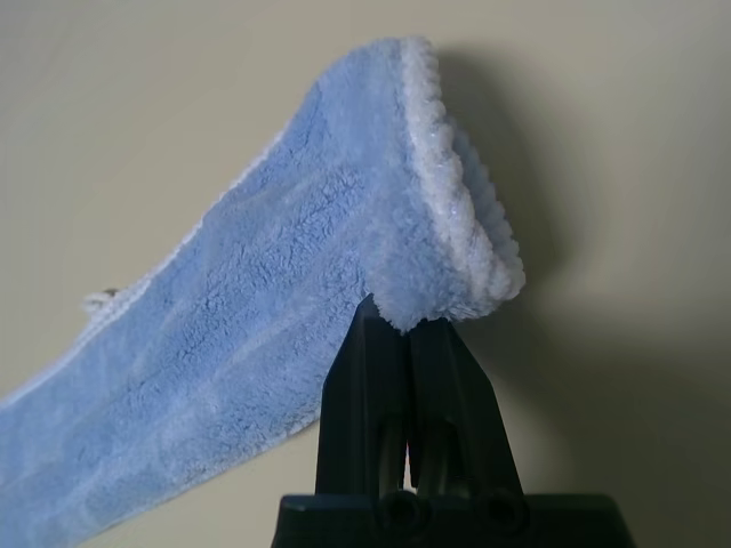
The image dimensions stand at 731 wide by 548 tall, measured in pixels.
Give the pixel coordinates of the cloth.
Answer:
(377, 227)

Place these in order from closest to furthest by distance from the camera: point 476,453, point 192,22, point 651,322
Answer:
point 476,453 → point 651,322 → point 192,22

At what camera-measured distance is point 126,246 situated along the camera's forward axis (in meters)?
0.268

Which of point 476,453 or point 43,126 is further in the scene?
point 43,126

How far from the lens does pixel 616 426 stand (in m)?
0.133

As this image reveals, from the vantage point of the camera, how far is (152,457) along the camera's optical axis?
0.594ft

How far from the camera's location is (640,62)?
0.445ft

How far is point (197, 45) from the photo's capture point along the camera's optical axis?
0.255 metres

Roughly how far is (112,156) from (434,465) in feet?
0.959

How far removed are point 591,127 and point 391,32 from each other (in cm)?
9.5

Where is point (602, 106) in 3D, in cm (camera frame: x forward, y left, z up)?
(13.9, -7.6, 5.2)

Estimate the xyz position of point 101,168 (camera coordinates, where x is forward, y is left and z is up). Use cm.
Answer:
(29.6, 17.1, 7.0)

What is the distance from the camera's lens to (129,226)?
0.269 meters

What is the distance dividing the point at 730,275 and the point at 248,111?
0.206 meters

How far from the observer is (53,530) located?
21.2 centimetres

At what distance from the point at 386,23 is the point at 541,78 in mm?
74

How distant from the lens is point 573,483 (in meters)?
0.138
